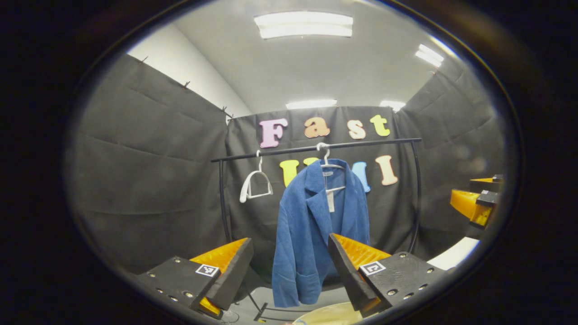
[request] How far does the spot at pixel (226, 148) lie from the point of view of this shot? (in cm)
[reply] 140.9 centimeters.
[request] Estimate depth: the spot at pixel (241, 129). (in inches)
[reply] 58.3 inches.
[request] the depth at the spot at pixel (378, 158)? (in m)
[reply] 1.067 meters.
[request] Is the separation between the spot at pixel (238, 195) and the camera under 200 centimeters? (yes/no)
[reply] Yes.
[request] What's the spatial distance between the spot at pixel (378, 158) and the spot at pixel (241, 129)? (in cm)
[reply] 140.6 centimeters.
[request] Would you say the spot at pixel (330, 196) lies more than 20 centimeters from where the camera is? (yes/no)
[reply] Yes.
